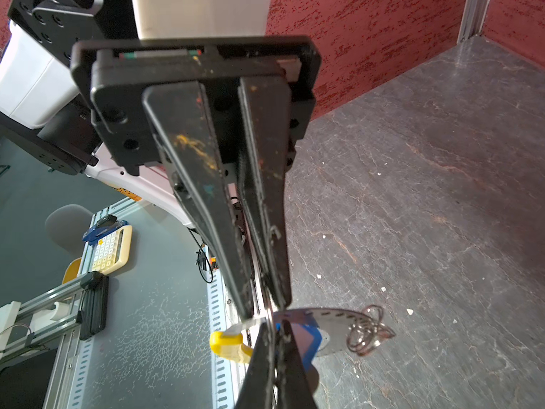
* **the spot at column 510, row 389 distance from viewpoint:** 32.1 cm
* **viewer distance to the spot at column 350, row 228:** 50.3 cm
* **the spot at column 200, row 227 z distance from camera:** 11.1 cm
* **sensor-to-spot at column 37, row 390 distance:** 63.1 cm
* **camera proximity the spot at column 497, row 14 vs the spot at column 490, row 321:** the spot at column 490, row 321
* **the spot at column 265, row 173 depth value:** 8.6 cm
